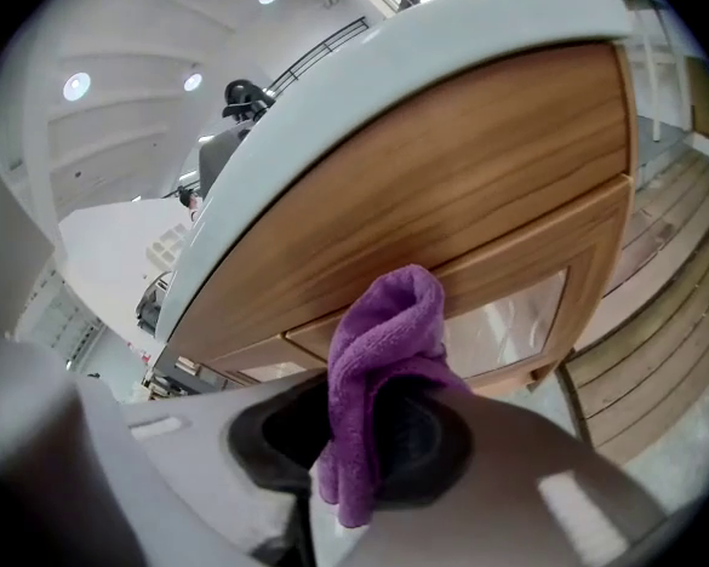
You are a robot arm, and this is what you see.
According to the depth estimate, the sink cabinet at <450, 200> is 7.1 cm from the camera.
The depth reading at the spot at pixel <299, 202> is 7.8 cm.
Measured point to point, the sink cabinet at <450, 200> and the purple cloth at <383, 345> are 7.3 cm apart.
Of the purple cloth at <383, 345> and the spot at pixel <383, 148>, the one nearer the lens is the spot at pixel <383, 148>.
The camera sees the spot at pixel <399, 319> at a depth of 8.7 cm.
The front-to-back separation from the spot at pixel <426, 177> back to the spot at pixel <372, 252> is 2.7 cm.
